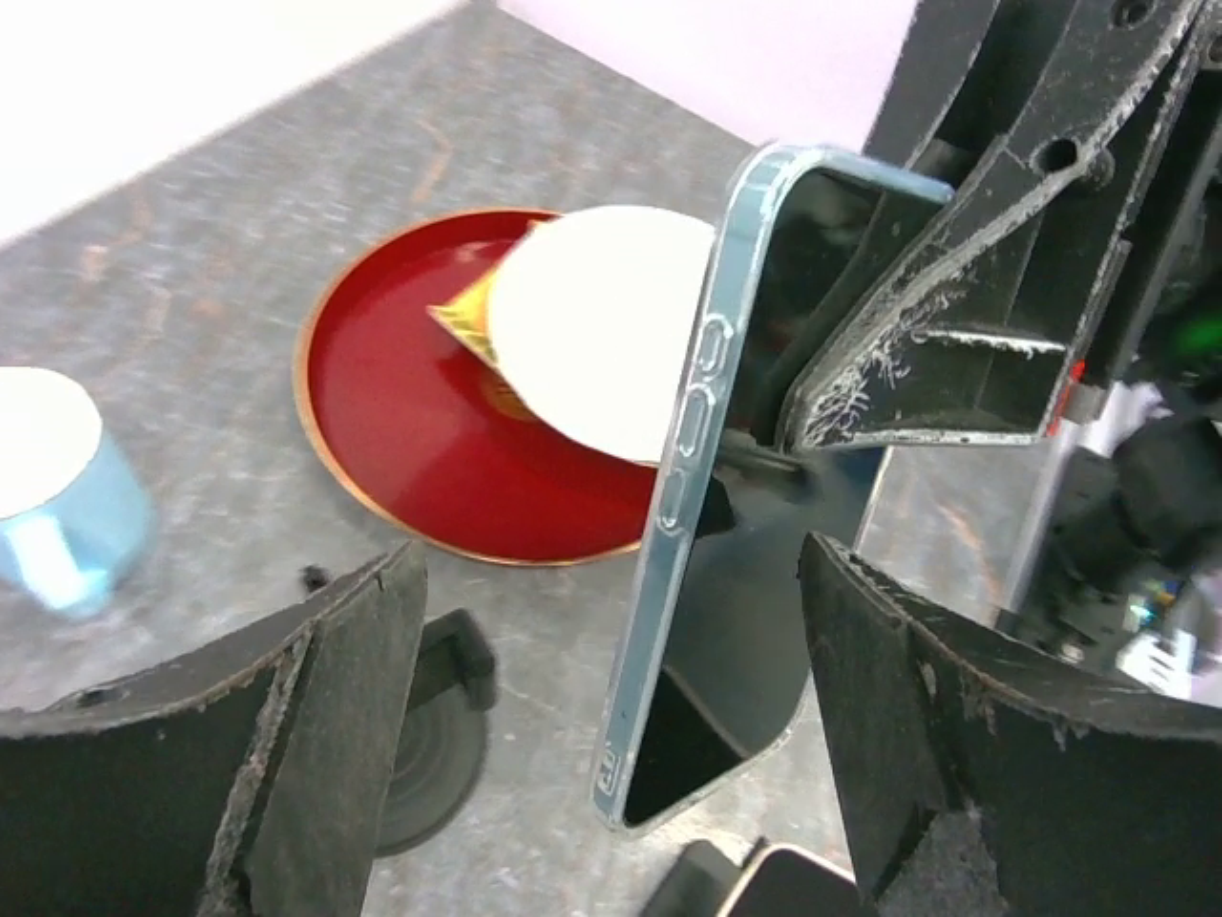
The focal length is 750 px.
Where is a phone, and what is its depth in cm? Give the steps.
Pixel: (711, 677)
Opposite edges: (669, 814), (851, 153)
Size in pixels = sqrt((851 - 669)**2 + (814 - 153)**2) = 686 px
True size ~ 14.4 cm
Depth = focal length * true size / size in pixels = 750 * 14.4 / 686 = 15.7 cm
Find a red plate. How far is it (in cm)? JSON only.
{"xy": [413, 425], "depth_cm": 49.2}
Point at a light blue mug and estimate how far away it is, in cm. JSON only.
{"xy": [73, 505], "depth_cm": 33.2}
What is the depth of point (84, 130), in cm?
55.2
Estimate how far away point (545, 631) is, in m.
0.438
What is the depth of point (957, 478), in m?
0.557
